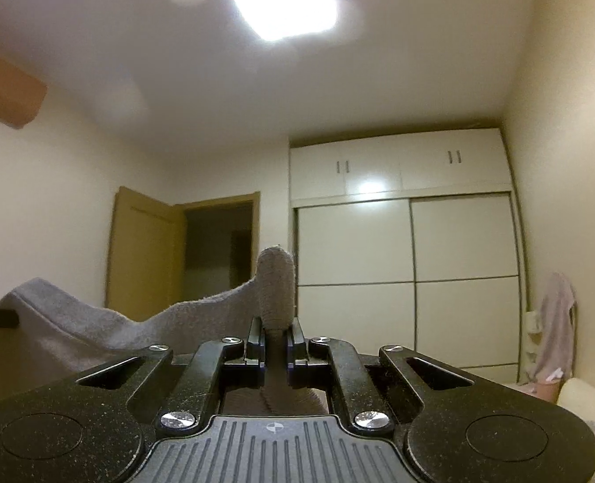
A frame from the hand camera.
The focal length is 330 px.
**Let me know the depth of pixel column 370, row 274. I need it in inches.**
94.3

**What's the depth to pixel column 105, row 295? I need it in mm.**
2143

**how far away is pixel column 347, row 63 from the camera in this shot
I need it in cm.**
193.5

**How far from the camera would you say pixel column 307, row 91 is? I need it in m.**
2.219

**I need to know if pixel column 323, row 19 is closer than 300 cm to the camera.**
Yes

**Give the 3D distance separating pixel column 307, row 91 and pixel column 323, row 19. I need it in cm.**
69.0

